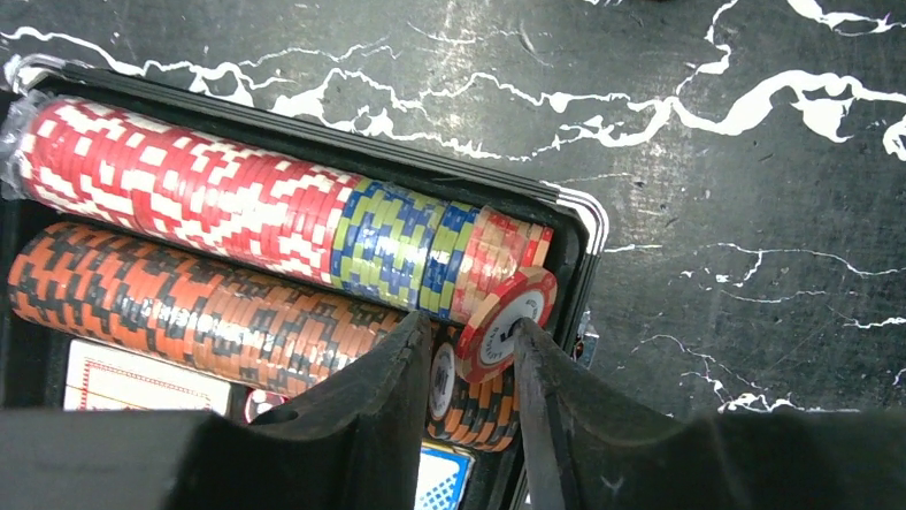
Estimate how far the black case at x=532, y=200 sits to the left or right of the gripper tips. I need it in cm.
=> Right by 2.0 cm
With 2.1 cm more along my pointing direction, would I still be short of the black case at x=532, y=200?
=> Yes
